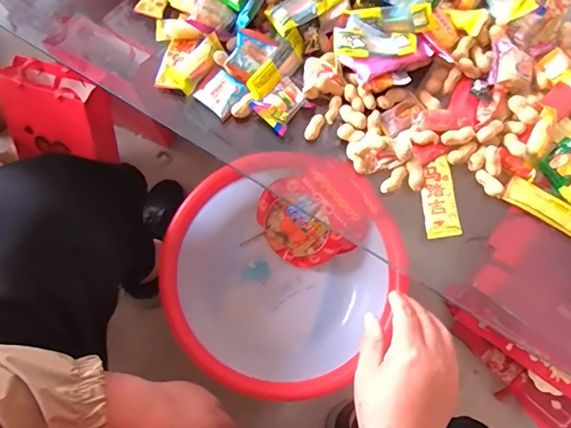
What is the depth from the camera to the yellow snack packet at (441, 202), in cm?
46.7
